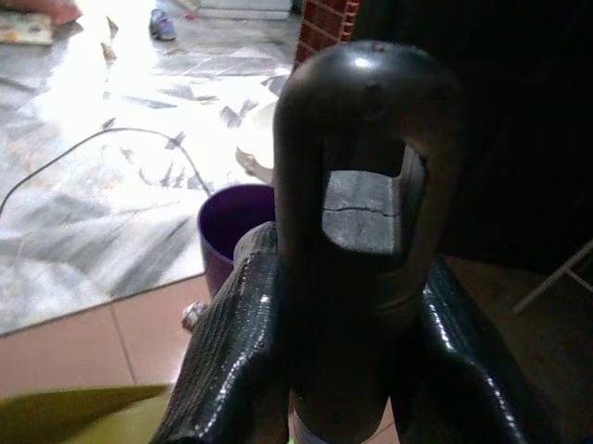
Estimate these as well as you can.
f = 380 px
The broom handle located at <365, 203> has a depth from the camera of 0.067 m.
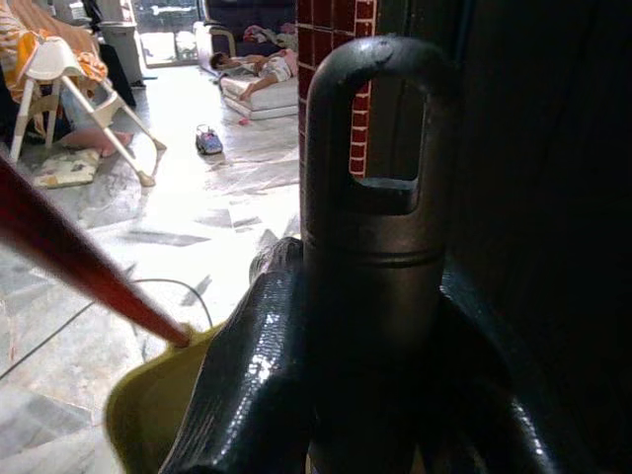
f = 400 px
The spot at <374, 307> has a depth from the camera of 0.061 m.
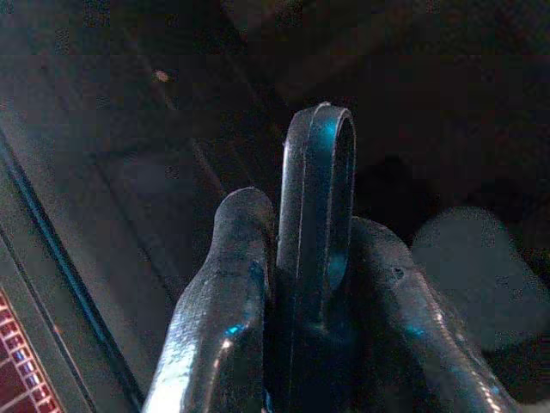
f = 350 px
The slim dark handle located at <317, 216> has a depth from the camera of 0.070 m.
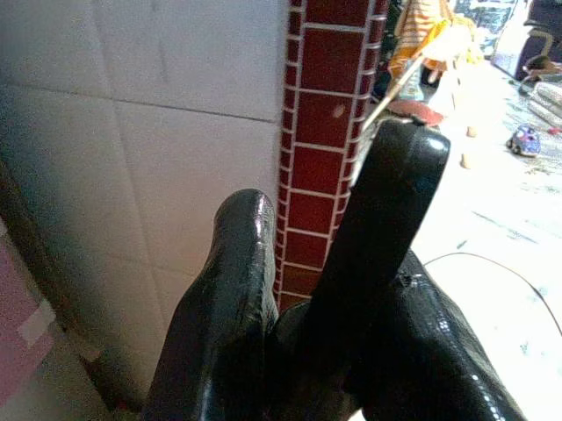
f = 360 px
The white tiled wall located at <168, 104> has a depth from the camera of 0.348 m.
